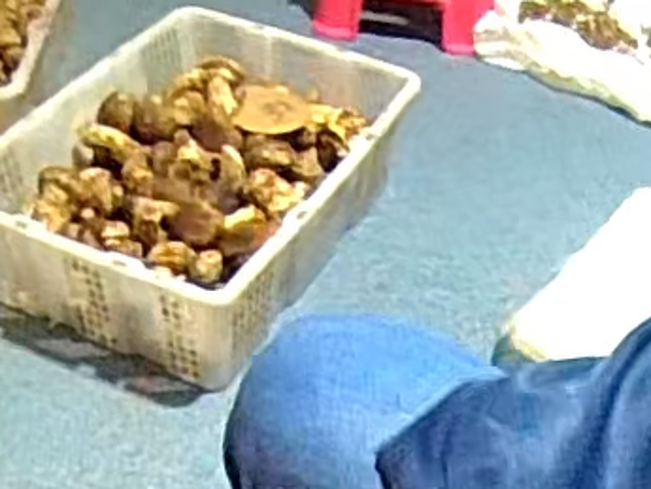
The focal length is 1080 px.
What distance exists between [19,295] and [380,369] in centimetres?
79.6

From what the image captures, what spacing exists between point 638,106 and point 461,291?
18.33 inches

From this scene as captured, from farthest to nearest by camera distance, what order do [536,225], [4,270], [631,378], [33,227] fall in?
[536,225] > [4,270] > [33,227] > [631,378]

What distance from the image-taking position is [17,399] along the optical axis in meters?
1.083

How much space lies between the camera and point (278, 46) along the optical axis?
1330mm

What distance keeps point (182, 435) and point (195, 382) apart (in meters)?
0.067

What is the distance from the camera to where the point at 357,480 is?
44.4 cm

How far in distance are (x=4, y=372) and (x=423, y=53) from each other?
2.470ft

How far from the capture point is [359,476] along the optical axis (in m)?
0.443

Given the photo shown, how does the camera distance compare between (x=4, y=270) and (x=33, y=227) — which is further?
(x=4, y=270)

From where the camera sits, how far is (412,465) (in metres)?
0.365

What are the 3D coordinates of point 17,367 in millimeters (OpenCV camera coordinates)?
(-315, 127, 1116)

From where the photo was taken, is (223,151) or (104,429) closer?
(104,429)

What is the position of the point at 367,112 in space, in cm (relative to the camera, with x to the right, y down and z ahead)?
(5.1, -16.1, 131.9)

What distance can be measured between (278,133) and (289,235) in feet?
0.898

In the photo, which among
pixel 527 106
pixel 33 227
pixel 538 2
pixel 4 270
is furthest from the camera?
pixel 538 2

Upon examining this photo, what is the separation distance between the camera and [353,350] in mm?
473

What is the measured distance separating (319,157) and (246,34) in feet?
0.593

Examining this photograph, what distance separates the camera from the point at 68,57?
140.8 centimetres

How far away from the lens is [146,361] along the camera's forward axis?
1.139m

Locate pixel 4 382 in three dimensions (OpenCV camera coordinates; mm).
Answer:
(-324, 140, 1100)

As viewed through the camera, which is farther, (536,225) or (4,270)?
(536,225)

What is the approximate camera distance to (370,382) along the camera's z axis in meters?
0.461
